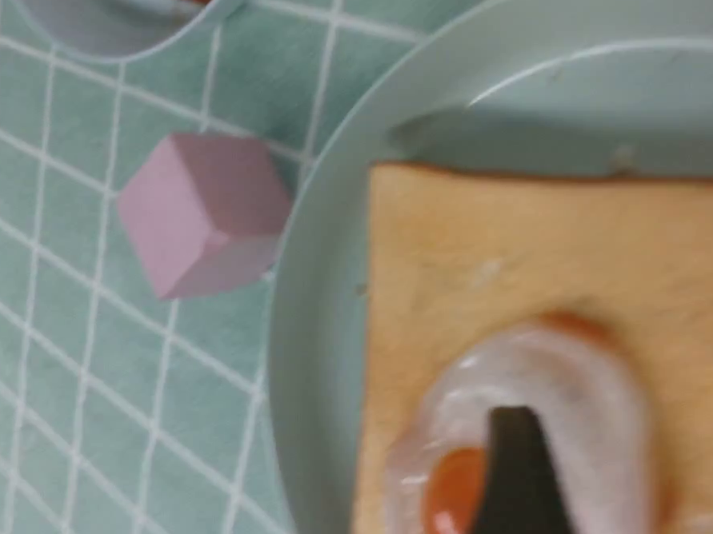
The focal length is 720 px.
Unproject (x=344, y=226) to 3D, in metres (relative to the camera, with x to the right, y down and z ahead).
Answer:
(-0.003, -0.011, 0.200)

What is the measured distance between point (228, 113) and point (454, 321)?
115mm

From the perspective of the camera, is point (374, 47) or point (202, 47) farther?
point (202, 47)

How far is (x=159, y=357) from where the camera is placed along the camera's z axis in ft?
0.907

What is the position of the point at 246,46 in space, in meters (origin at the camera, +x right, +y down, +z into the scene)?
(-0.034, -0.068, 0.228)

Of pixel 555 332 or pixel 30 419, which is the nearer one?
pixel 555 332

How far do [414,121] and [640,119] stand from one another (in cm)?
5.4

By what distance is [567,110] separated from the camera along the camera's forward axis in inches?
6.30

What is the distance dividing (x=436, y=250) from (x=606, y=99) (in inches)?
1.91

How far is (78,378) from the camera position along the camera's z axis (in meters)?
0.315

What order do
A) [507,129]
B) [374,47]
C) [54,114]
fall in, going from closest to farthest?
[507,129]
[374,47]
[54,114]

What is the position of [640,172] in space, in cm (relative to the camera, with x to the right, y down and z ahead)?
(6.0, -2.0, 15.2)

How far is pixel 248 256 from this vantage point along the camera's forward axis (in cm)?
21.9

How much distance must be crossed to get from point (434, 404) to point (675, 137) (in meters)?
0.077

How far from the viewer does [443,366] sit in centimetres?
16.7

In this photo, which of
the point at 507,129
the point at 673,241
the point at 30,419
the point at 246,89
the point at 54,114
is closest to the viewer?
the point at 673,241

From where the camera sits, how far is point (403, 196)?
17.1 cm

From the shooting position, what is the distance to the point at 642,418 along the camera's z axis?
137mm

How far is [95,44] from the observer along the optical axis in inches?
10.00

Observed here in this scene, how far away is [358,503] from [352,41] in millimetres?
125

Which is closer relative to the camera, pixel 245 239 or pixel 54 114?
pixel 245 239

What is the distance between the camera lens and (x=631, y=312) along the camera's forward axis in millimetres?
139

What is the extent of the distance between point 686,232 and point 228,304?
6.21 inches
